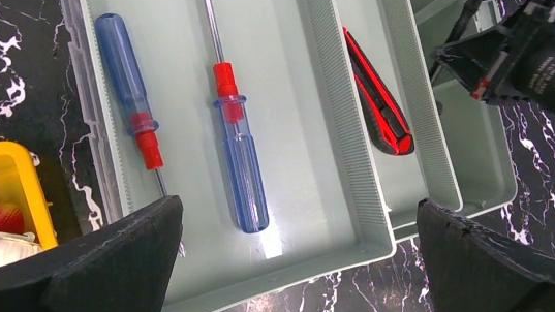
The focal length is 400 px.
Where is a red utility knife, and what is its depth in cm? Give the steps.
Pixel: (387, 124)
Edges: (350, 34), (398, 154)
Size in pixels = √((398 - 350)² + (154 - 34)²) = 129 px
Actual size ≈ 12.7 cm
Depth = focal length × actual size / size in pixels = 400 × 12.7 / 129 = 39.4 cm
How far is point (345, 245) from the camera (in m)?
0.313
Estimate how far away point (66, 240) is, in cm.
41.6
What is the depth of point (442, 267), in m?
0.121
